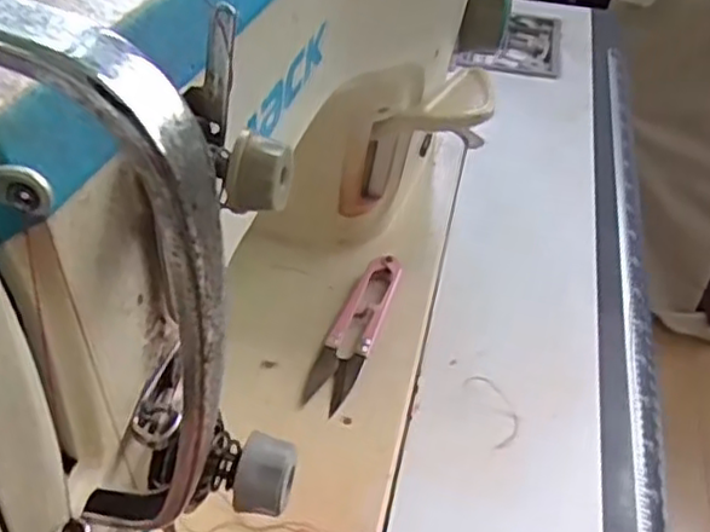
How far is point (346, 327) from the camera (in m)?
0.373
